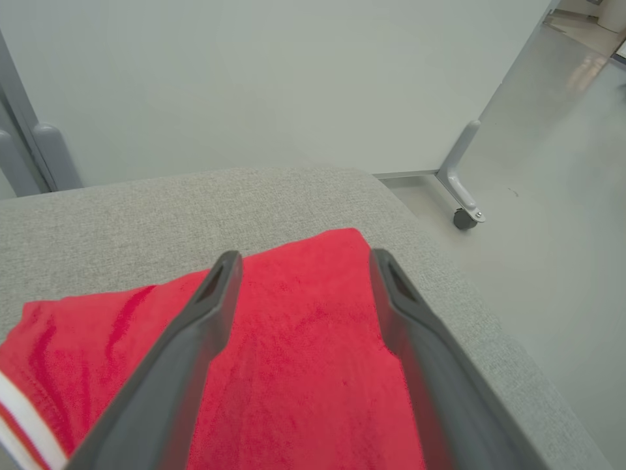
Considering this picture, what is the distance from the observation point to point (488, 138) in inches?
52.56

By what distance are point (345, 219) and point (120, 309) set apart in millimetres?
219

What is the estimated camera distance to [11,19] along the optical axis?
0.39m

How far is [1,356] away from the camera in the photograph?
0.13m

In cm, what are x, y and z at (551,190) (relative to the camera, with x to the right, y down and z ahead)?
(86.1, -16.1, 119.3)

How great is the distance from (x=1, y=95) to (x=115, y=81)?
0.17 meters

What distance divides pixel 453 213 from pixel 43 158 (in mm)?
1061

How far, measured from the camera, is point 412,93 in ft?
2.54

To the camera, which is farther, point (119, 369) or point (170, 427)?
point (119, 369)

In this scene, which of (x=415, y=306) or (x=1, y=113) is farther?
(x=1, y=113)

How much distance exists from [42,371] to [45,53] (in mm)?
519

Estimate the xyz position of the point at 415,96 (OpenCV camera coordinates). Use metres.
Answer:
(0.246, -0.332, 0.784)

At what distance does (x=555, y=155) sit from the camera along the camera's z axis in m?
1.32

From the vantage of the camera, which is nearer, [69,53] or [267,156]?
[69,53]

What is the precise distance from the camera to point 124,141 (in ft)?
1.88

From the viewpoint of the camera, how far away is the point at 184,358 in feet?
0.23

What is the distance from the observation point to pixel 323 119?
2.381ft
